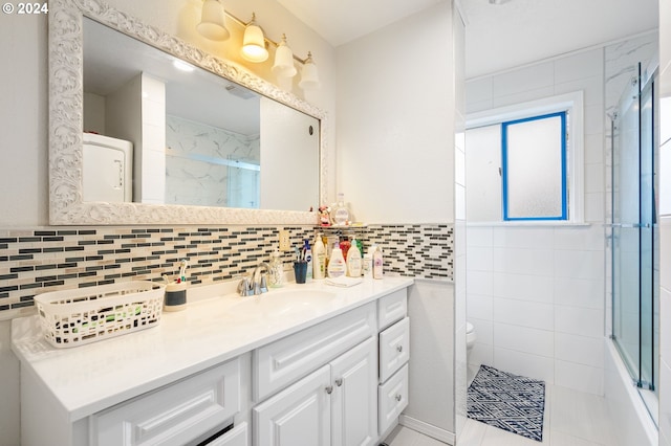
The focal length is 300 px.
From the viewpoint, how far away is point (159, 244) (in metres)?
1.15

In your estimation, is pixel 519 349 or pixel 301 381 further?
pixel 519 349

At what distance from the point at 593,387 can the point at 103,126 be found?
310 centimetres

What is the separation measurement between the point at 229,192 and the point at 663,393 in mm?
1623

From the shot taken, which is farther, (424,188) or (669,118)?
(424,188)

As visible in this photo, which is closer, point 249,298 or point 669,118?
point 669,118

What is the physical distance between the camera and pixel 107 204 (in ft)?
3.30

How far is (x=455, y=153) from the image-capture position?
5.38 feet

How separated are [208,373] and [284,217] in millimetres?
1015

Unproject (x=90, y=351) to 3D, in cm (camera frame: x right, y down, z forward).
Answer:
(-62, 32, 76)

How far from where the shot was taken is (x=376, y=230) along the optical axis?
188 cm

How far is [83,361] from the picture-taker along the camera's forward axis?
699 mm

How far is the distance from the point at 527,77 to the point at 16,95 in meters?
2.89

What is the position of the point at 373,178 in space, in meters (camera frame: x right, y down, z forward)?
(0.24, -0.28, 1.90)

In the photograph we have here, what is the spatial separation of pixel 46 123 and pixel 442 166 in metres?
1.65

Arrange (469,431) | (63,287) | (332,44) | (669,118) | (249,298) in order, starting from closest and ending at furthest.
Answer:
(669,118) → (63,287) → (249,298) → (469,431) → (332,44)

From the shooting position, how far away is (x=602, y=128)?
203cm

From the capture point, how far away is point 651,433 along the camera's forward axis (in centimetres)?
115

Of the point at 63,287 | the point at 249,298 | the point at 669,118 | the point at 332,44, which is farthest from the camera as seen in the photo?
the point at 332,44

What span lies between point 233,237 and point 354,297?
64 cm

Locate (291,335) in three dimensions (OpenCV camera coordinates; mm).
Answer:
(-141, 365, 970)

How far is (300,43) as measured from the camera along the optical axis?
1.79 meters

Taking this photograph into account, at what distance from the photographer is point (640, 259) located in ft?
5.04
